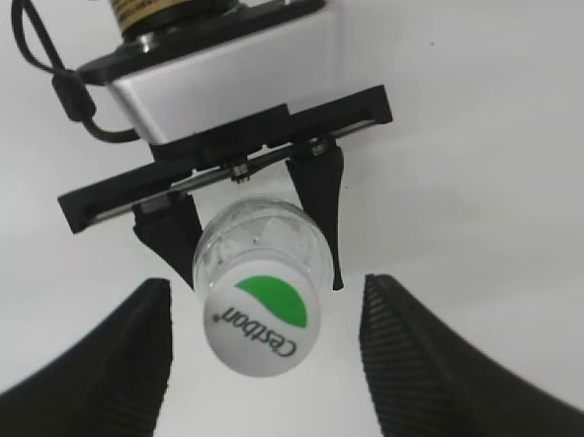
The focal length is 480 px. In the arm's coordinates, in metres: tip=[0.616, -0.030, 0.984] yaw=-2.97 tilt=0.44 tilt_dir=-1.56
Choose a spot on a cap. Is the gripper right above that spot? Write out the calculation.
Cap: pixel (262, 324)
Spot straight below the gripper: (266, 306)
Gap right in the picture ≈ -0.001 m
Gap up in the picture ≈ -0.005 m
Picture right, in the arm's axes = (cos(yaw), sin(yaw)) = (cos(-2.97), sin(-2.97)) = (-0.985, -0.171)
Picture up, in the arm's axes = (-sin(yaw), cos(yaw)) = (0.171, -0.985)
Move = gap right × picture right + gap up × picture up = -0.001 × (-0.985, -0.171) + (-0.005) × (0.171, -0.985) = (0.000, 0.005) m
Target = tip + move = (0.616, -0.030) + (0.000, 0.005) = (0.616, -0.025) m
Length of the move = √(0.000² + 0.005²) = 0.005 m
Lined up (within 0.02 m)? 0.005 < 0.02, so yes
